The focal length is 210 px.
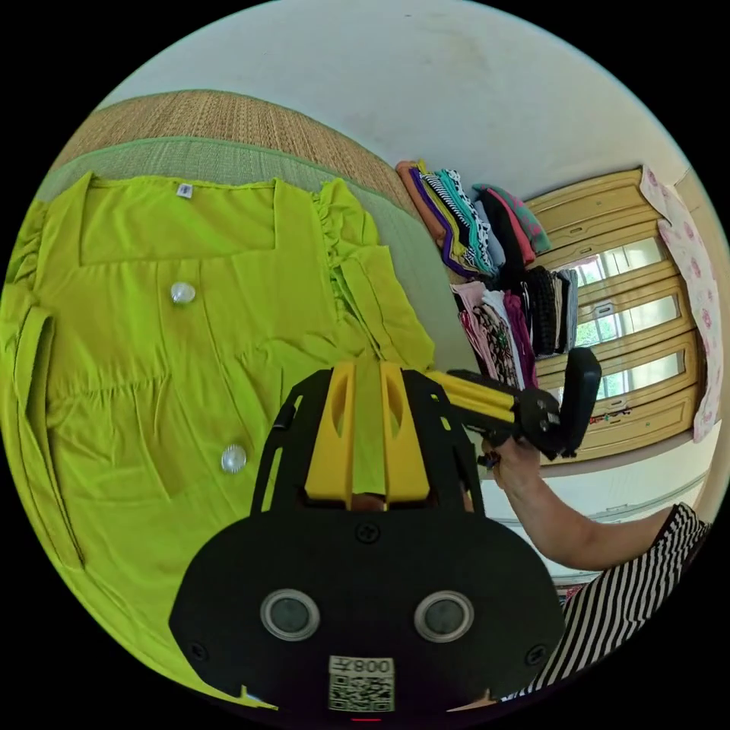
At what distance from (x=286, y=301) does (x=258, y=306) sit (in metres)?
0.03

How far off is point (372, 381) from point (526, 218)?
1.23 metres

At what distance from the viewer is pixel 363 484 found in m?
0.22

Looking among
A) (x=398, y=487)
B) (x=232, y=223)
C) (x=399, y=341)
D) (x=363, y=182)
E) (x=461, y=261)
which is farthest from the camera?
(x=461, y=261)

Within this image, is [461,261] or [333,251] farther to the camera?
[461,261]

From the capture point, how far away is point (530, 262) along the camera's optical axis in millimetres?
859

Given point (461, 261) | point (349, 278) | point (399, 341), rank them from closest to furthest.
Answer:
point (349, 278) < point (399, 341) < point (461, 261)

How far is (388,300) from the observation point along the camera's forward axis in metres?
0.31

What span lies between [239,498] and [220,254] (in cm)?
22.0

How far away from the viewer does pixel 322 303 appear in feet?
0.77

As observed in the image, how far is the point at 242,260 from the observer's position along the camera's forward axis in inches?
6.87

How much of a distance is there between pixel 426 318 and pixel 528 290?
0.88 meters

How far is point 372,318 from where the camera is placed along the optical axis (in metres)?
0.28

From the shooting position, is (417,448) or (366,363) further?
(366,363)

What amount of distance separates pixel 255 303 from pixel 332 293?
0.320 feet

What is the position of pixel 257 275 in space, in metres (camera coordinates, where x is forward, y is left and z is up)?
(0.184, 0.111, 0.097)

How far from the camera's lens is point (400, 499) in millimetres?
61

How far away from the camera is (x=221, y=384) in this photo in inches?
5.79

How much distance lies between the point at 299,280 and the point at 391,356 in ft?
0.51

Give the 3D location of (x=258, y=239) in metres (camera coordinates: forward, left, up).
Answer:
(0.190, 0.121, 0.146)

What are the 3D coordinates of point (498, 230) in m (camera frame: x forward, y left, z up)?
(0.823, -0.666, 0.726)

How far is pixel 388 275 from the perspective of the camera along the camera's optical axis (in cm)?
32.6

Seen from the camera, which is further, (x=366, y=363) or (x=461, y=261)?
(x=461, y=261)
